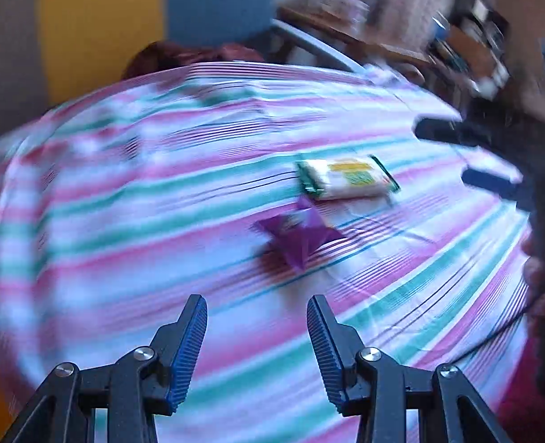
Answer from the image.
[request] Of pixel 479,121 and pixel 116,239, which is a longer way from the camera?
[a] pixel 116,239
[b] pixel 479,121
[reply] a
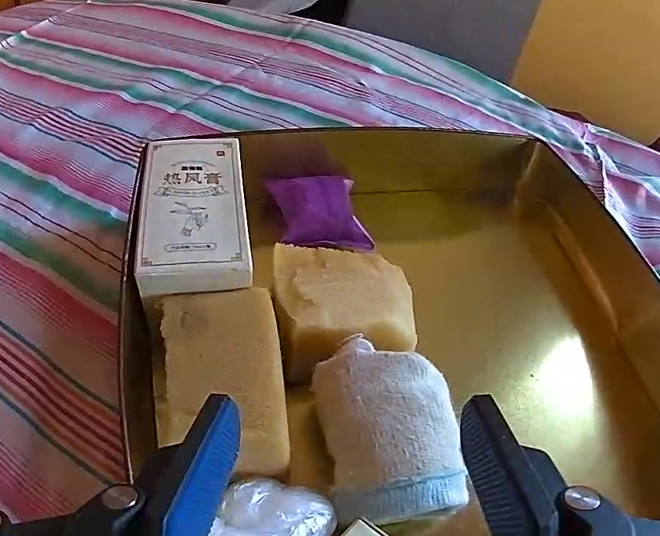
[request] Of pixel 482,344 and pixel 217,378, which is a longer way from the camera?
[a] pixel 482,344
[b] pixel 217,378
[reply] a
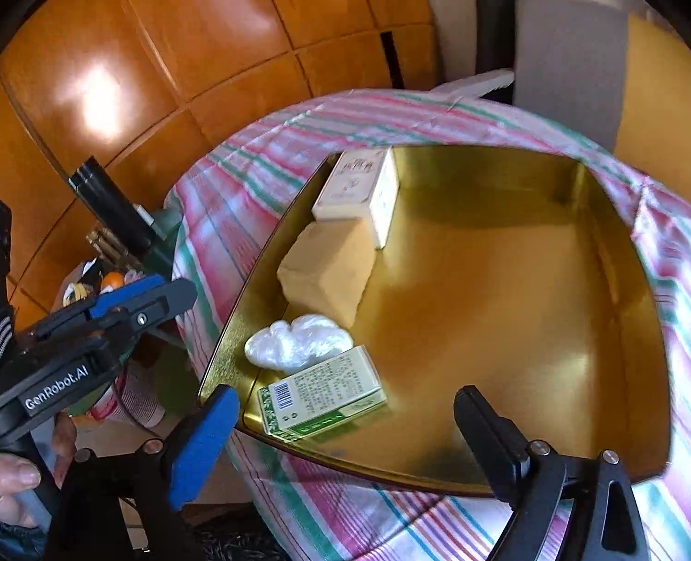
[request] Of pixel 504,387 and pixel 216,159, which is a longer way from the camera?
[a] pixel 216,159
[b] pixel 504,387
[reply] a
